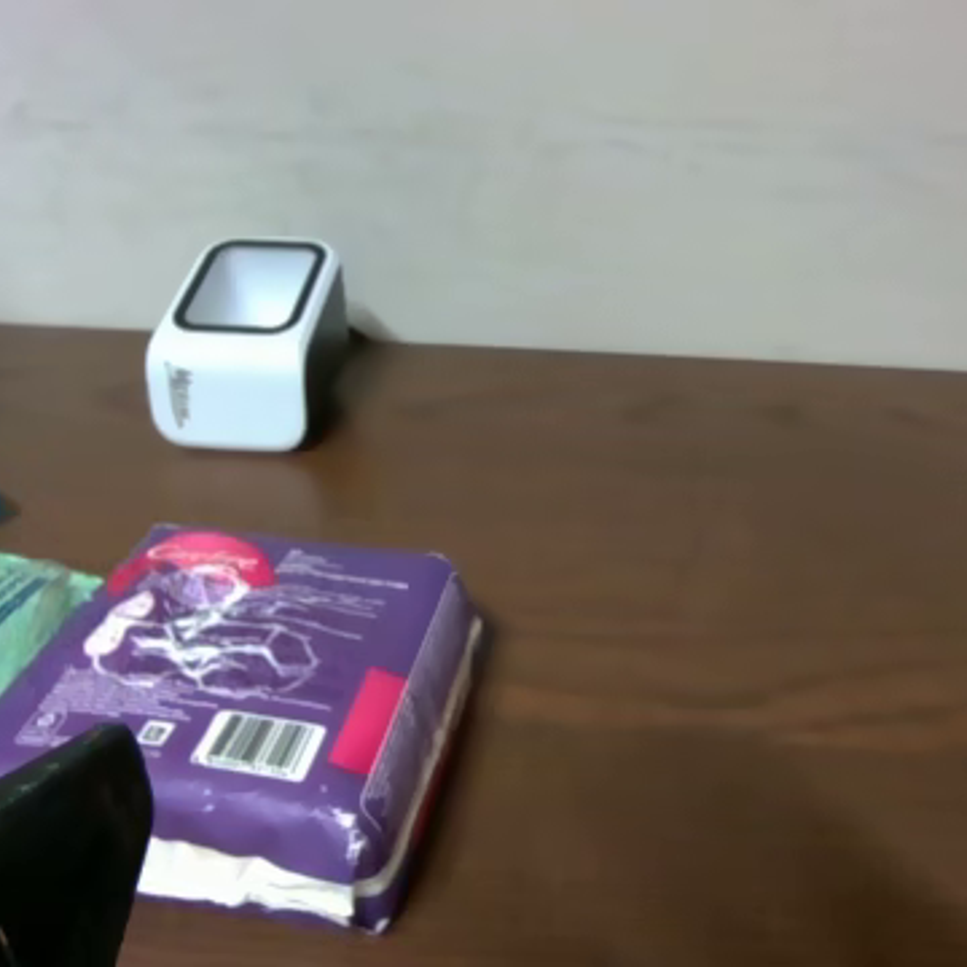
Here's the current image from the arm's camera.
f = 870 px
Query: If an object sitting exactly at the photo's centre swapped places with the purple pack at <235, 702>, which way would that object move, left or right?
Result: left
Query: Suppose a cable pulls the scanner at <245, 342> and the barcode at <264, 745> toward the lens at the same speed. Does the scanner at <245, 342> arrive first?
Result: no
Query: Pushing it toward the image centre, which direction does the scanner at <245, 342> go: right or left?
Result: right
